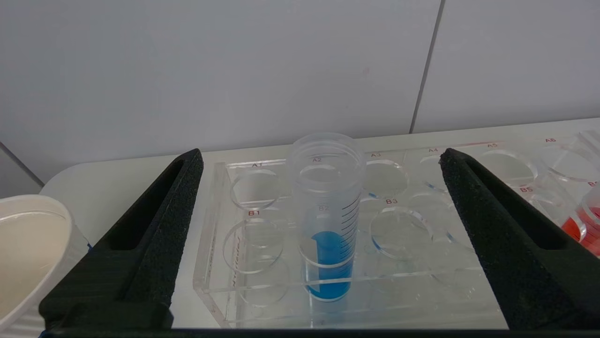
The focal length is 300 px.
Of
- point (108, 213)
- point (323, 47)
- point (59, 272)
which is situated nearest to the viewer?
point (59, 272)

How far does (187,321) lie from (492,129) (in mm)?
341

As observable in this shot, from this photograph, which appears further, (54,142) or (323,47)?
(54,142)

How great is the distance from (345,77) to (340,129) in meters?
0.059

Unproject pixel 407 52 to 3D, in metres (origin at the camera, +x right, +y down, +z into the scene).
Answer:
(0.095, -0.098, 0.258)

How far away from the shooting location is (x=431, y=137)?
31.5cm

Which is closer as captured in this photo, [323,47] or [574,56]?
[323,47]

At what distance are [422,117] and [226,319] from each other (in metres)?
0.257

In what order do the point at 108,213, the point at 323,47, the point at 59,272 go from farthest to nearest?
the point at 108,213 → the point at 323,47 → the point at 59,272

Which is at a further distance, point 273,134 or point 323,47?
point 273,134

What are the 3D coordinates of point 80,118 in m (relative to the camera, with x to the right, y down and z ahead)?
(-0.202, -0.045, 0.279)

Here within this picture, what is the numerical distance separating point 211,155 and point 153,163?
60mm

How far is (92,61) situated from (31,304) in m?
0.192

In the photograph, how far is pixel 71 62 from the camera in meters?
0.241

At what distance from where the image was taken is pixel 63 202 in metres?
0.283

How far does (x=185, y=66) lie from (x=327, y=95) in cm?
12.6

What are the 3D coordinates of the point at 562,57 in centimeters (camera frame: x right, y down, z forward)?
(24.2, -9.9, 27.3)

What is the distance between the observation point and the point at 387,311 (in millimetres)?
195

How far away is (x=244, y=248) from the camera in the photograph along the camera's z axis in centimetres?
21.5

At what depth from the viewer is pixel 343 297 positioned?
19.5 centimetres

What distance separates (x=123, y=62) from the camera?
0.801ft

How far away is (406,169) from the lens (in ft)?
0.863

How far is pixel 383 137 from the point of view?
31.8cm
